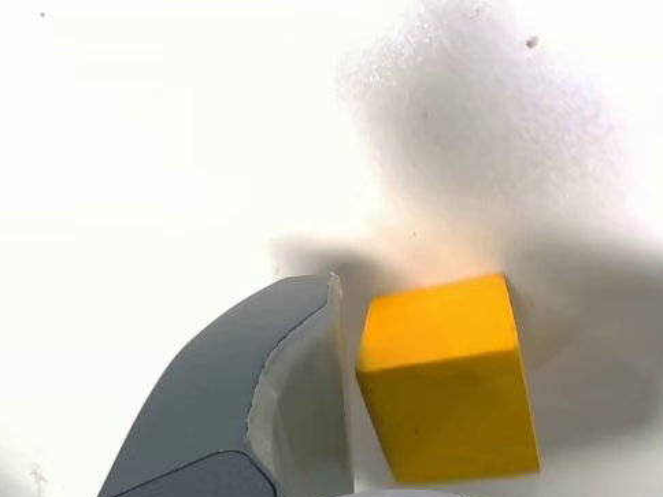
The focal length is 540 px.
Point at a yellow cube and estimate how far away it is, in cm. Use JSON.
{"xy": [440, 370], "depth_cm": 12.3}
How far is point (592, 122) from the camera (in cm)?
13.1
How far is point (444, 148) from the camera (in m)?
0.140
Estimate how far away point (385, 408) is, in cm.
12.9
